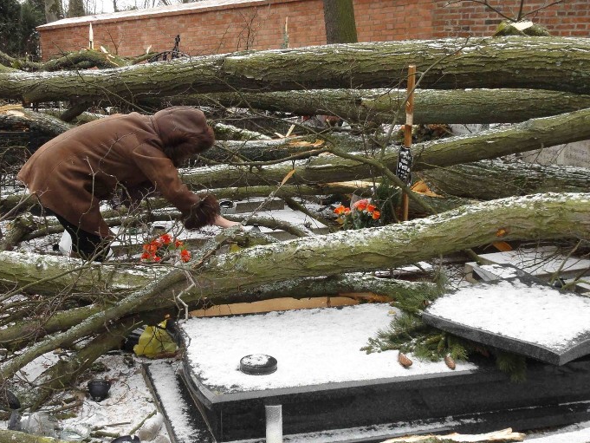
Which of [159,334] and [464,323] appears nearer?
[464,323]

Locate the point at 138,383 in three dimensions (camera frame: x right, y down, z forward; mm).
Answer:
(-833, 861, 3721)

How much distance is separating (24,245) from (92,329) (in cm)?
296

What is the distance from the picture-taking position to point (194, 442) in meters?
3.02

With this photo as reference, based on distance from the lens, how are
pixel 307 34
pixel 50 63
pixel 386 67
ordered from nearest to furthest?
pixel 386 67 < pixel 50 63 < pixel 307 34

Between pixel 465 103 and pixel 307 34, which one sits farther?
pixel 307 34

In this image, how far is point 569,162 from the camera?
8180mm

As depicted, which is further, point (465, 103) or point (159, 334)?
point (465, 103)

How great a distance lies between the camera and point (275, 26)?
16026 mm

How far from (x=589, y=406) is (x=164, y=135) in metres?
2.66

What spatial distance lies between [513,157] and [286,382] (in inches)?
256

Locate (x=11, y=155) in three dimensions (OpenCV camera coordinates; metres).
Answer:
(-2.89, -0.67, 7.11)

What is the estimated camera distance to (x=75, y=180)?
411 centimetres

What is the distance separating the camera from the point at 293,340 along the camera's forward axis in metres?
3.40

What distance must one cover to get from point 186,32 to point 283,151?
498 inches

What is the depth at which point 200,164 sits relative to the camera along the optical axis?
7.80 meters

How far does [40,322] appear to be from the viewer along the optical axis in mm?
3489

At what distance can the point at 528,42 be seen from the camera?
16.7 feet

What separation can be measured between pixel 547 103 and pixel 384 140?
1.76 metres

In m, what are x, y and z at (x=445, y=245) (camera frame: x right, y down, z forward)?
(0.78, 0.13, 3.67)

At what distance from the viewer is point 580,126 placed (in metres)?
5.01

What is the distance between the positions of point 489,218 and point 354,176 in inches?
88.2

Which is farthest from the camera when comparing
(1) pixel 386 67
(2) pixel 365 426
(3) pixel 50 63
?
(3) pixel 50 63
